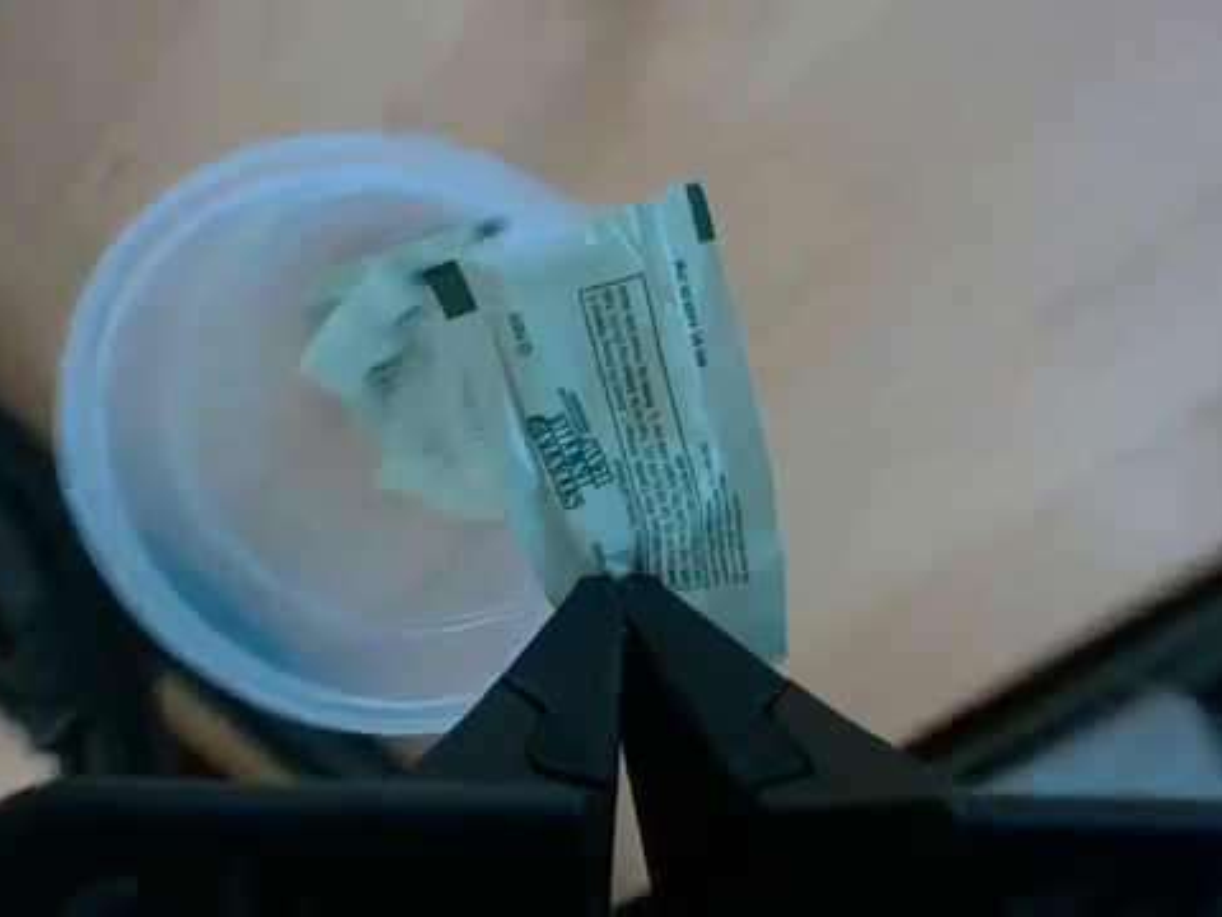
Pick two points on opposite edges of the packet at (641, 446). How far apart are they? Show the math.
Real size ≈ 3.2 cm
Endpoints: (511, 480), (757, 416)
Size in pixels = √((757 − 511)² + (480 − 416)²) = 254 px
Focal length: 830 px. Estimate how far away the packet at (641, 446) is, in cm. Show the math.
Distance = focal length × real size ÷ size in pixels = 830 × 3.2 ÷ 254 = 10.5 cm
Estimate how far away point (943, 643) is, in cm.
24.6
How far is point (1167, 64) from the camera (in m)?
0.184
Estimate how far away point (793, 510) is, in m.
0.232
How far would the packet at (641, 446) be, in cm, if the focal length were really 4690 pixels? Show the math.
Distance = focal length × real size ÷ size in pixels = 4690 × 3.2 ÷ 254 = 59.1 cm
